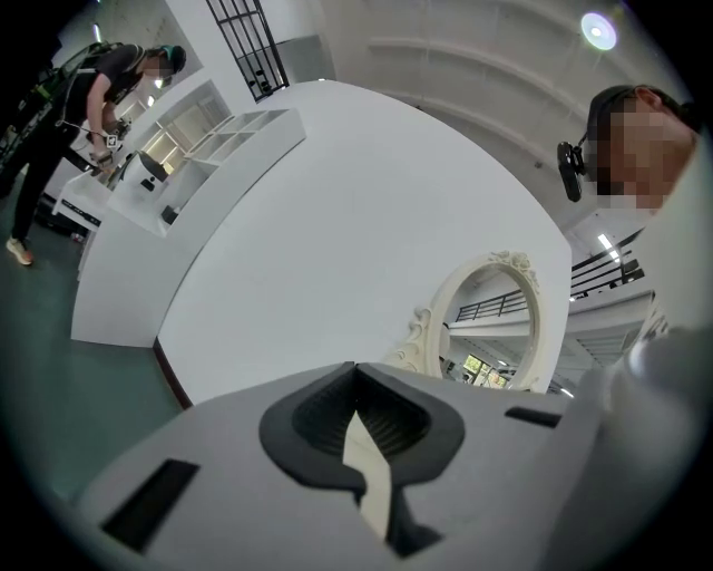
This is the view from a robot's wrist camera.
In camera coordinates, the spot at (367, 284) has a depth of 64.4 centimetres.
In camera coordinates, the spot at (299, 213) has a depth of 78.6 centimetres.
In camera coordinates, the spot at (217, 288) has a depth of 71.7 centimetres.
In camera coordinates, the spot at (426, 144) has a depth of 87.6 centimetres.
